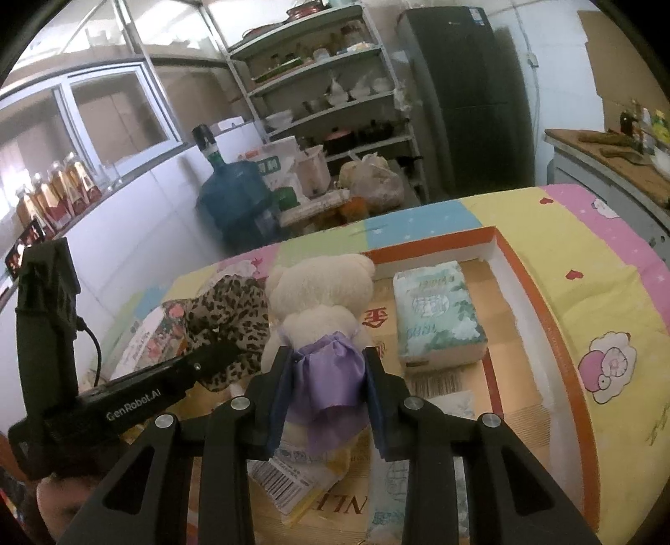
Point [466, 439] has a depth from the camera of 61 mm.
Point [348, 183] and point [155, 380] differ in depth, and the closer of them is point [155, 380].
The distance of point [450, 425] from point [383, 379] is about 32 mm.
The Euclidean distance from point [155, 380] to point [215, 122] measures 1723 mm.
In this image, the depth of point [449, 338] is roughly 128 mm.
